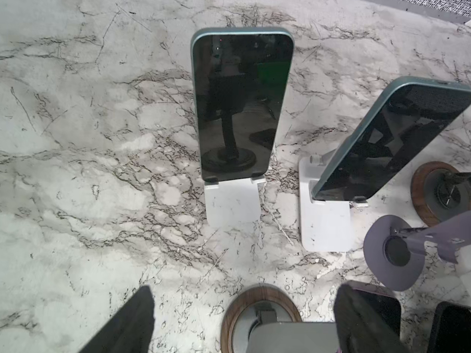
Of the two objects the phone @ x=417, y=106 and the white stand @ x=231, y=197, which is at the greater distance from the gripper's fingertips? -> The white stand
Measured against the white stand @ x=231, y=197, does the grey stand @ x=395, y=253 sit left or right in the frame? -> Right
To get the white stand @ x=231, y=197 to the grey stand @ x=395, y=253, which way does it have to go in the frame: down or up? -> Down
To reach the phone, which is stationary, would the grey stand @ x=395, y=253 move closer to the camera or farther from the camera? -> Closer
